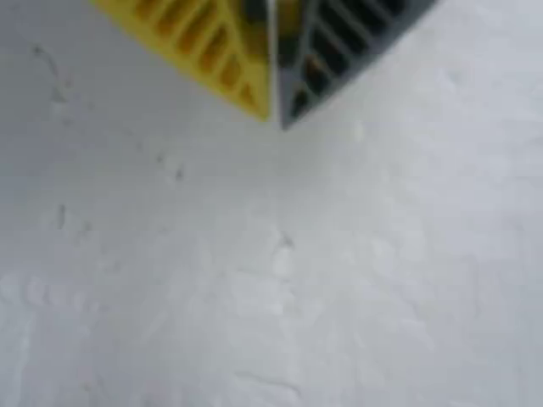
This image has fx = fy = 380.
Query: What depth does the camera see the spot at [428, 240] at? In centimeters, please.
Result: I'd estimate 15.6 cm.
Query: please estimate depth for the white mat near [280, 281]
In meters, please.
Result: It's roughly 0.152 m from the lens.
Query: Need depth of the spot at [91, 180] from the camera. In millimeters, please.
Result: The spot at [91, 180] sits about 159 mm away.
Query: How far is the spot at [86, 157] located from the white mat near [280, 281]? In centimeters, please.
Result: It's about 9.5 cm.
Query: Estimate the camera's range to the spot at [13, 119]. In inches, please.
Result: 6.4 in, roughly.
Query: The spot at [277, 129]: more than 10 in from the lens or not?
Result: Nope
